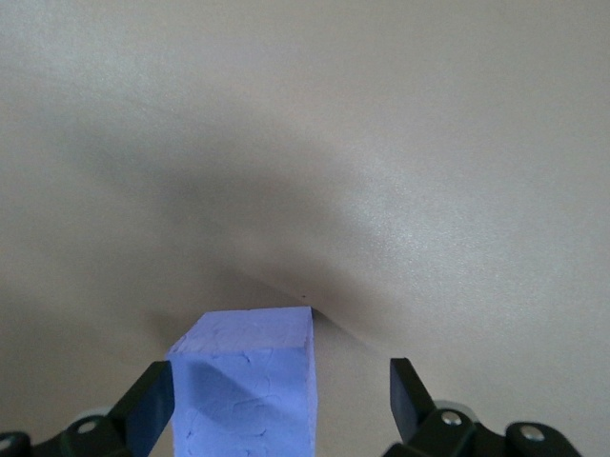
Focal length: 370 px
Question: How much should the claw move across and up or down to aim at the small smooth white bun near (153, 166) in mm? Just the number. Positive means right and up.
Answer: Not in frame

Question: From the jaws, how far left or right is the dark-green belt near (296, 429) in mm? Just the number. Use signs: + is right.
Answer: Not in this picture

Question: Is the purple block near (248, 390) right of the gripper or left of it?
Answer: left

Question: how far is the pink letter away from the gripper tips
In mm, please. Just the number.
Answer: Not visible

